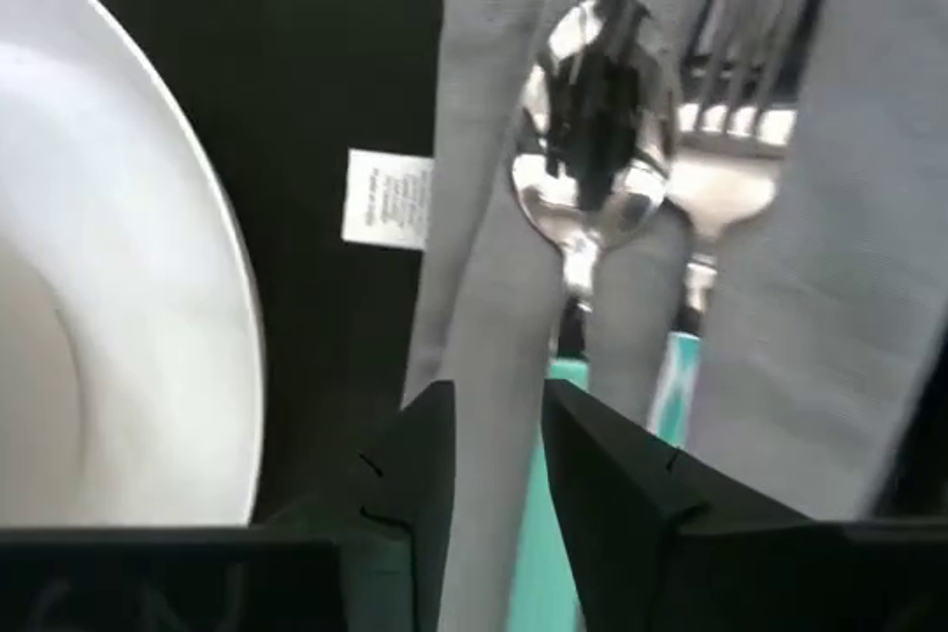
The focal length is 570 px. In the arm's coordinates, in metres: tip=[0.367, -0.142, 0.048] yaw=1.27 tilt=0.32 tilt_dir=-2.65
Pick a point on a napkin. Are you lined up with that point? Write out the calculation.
Napkin: at (882, 264)
Where the gripper would land: (536, 360)
Gap right in the image ≈ 0.084 m
Gap up in the image ≈ 0.027 m
Image right, in the arm's axes = (cos(yaw), sin(yaw)) = (cos(1.27), sin(1.27)) = (0.296, 0.955)
Image up, in the arm's axes = (-sin(yaw), cos(yaw)) = (-0.955, 0.296)
Move = gap right · image right + gap up · image up = 0.084 · (0.296, 0.955) + 0.027 · (-0.955, 0.296) = (-0.001, 0.088) m
New position = tip + move = (0.367, -0.142) + (-0.001, 0.088) = (0.366, -0.054) m
Distance to move = √((-0.001)² + 0.088²) = 0.088 m
Lined up (within 0.02 m)? 0.088 ≥ 0.02, so no
